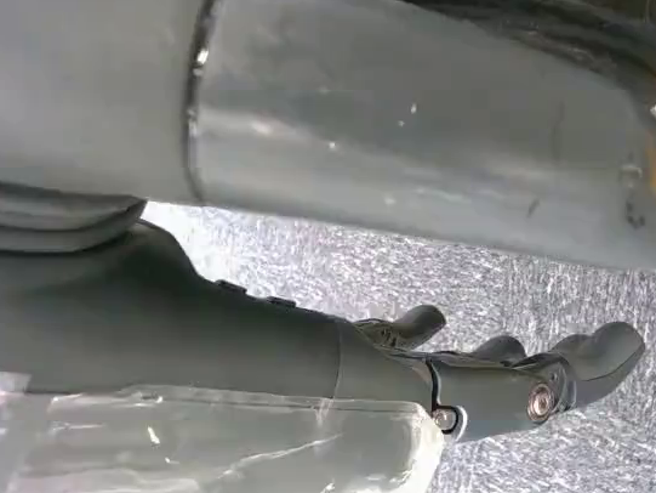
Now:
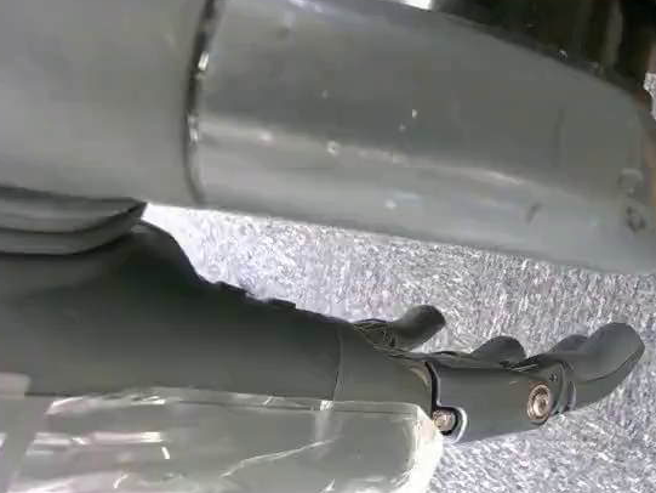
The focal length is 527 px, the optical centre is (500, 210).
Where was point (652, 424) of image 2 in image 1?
out of view
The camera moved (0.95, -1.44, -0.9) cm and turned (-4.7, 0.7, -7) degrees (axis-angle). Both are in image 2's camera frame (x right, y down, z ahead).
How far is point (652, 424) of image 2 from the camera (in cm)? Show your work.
In image 1: out of view, so can't triangulate
Estimated depth: about 36.6 cm
